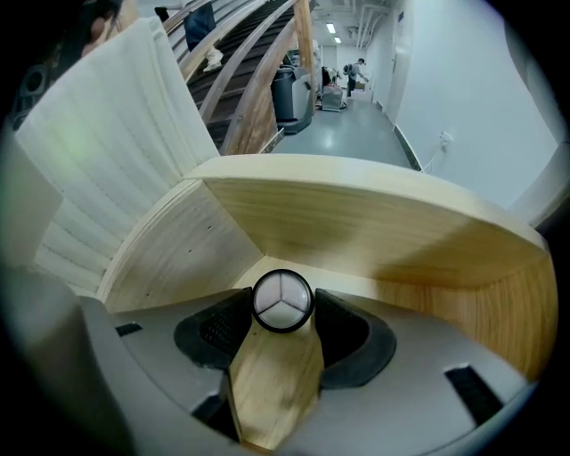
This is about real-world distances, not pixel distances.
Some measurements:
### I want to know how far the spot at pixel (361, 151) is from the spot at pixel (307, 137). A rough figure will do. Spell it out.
Fifty-six centimetres.

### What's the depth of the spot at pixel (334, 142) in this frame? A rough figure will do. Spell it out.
One hundred seventeen centimetres.

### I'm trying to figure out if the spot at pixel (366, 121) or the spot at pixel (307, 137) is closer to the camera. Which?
The spot at pixel (307, 137).

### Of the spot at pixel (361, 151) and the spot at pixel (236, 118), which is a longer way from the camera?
The spot at pixel (361, 151).

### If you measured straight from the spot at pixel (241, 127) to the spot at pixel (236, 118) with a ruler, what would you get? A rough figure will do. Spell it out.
Seven centimetres.

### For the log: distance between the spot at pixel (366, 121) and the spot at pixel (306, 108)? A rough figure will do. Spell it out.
Ninety-five centimetres.

